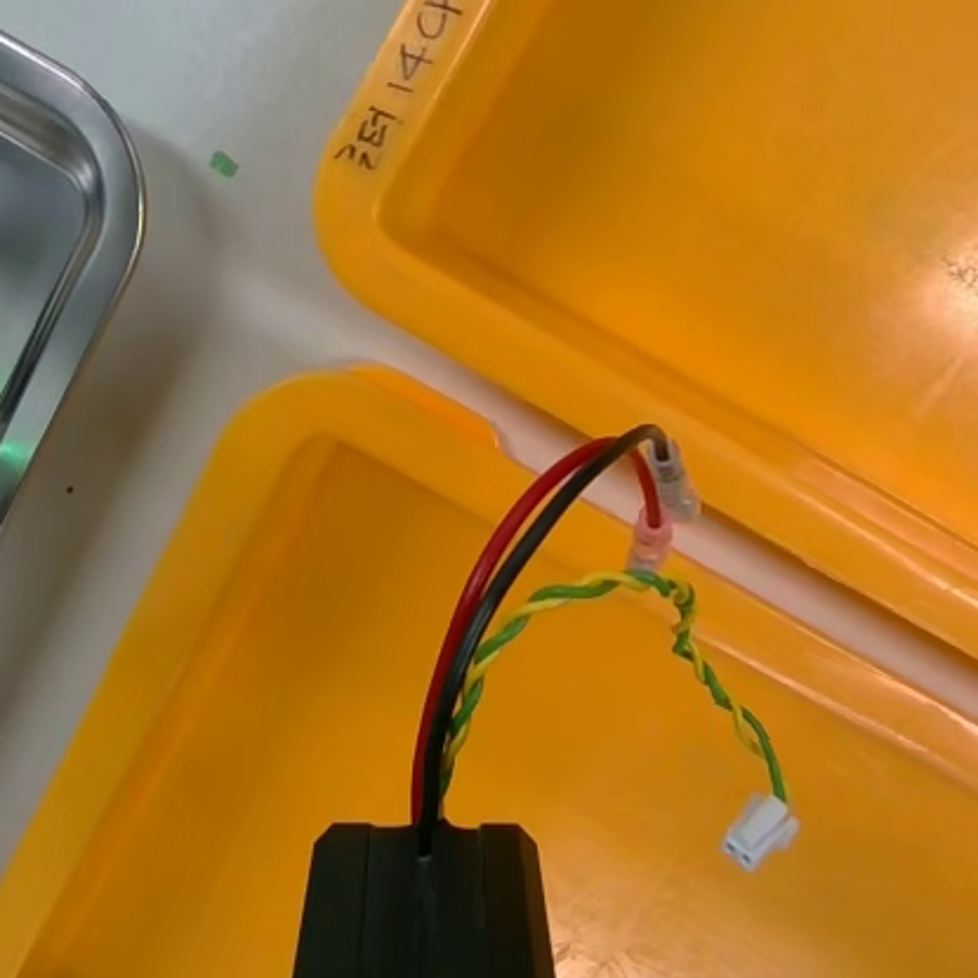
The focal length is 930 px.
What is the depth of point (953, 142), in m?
0.25
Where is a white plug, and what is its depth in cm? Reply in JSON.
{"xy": [762, 828], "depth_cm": 28.2}
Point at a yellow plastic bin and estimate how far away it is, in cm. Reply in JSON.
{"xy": [142, 953], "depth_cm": 31.4}
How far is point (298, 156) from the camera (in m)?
0.27
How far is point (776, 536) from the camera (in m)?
0.20
